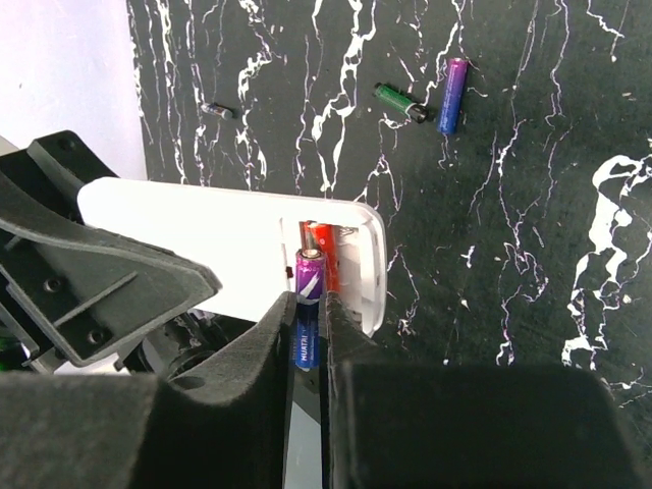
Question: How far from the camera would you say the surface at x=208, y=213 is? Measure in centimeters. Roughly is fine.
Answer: around 16 centimeters

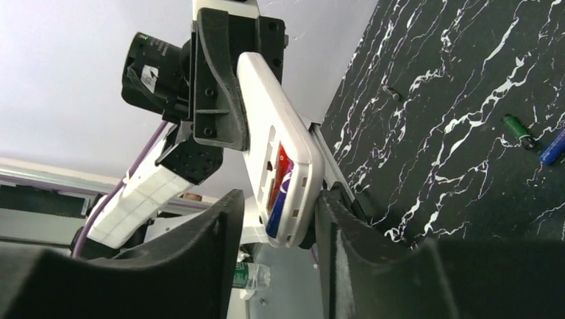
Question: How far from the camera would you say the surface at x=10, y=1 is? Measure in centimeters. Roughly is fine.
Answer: around 57 centimeters

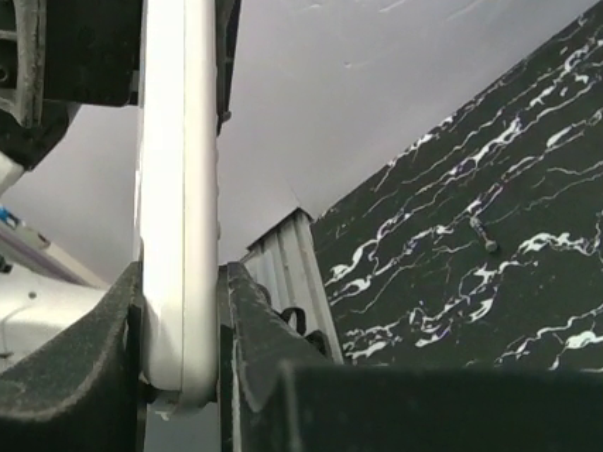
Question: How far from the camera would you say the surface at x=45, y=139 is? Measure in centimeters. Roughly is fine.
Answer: around 35 centimeters

